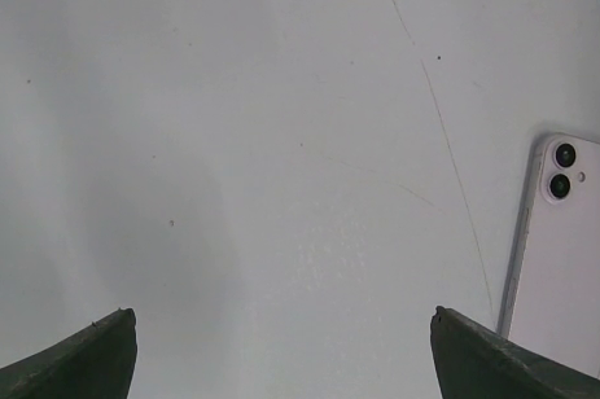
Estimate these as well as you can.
Left or right of the gripper: the phone at (579, 193)?
A) left B) right
=> B) right
How far must the jaws travel forward to reach the level of the phone at (579, 193)?
A) 13cm B) 24cm
=> A) 13cm
